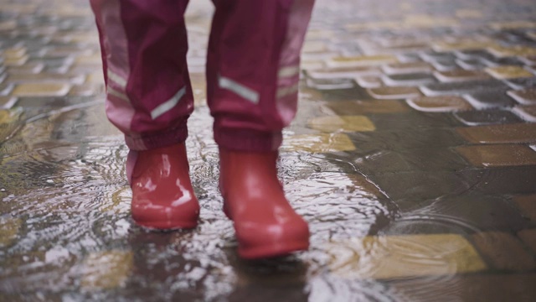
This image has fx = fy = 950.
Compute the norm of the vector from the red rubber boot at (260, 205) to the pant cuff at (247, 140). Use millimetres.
approx 78 millimetres
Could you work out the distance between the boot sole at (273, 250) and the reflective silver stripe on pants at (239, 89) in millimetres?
Around 185 millimetres.
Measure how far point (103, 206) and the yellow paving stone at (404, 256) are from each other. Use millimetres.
Close to 390 millimetres.
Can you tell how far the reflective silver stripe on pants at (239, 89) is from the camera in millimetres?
Approximately 1071 millimetres.
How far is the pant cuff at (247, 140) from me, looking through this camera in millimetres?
Estimated at 1102 millimetres.
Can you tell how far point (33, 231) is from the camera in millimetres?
About 1141 millimetres.
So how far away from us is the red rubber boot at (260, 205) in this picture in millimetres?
I'd say 1087 millimetres.
